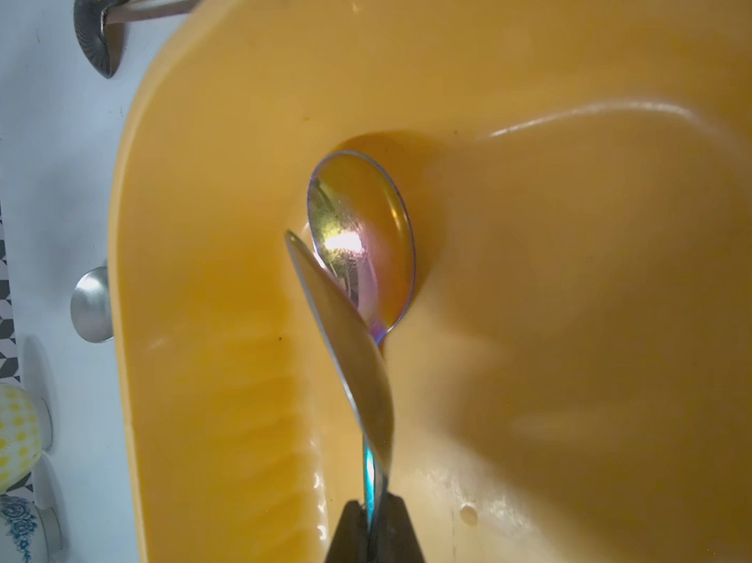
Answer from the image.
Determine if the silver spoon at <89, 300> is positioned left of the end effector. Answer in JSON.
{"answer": true}
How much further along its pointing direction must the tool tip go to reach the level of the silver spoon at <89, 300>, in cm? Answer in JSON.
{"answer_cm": 18.9}
